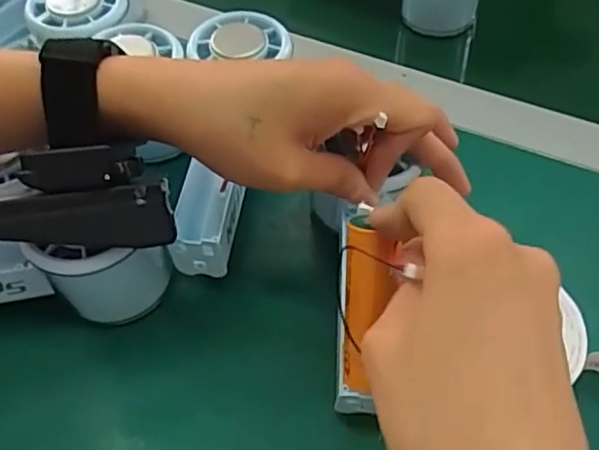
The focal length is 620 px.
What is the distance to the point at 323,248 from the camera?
331 millimetres

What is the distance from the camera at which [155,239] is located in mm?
260

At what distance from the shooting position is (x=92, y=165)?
9.48 inches

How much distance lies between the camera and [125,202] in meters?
0.248

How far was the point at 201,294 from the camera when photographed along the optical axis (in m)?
0.331

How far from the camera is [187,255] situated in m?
0.304

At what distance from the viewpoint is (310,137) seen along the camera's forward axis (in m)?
0.256

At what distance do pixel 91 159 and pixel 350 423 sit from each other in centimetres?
16.0

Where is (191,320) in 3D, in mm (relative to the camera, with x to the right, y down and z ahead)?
(-55, 50, 323)

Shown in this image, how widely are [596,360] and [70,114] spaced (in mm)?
253

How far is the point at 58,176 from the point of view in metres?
0.244

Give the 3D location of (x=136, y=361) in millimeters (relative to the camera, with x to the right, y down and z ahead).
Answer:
(-80, 69, 312)

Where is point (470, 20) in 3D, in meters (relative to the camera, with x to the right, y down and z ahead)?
(0.125, -0.146, 0.445)

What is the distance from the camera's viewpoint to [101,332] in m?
0.318
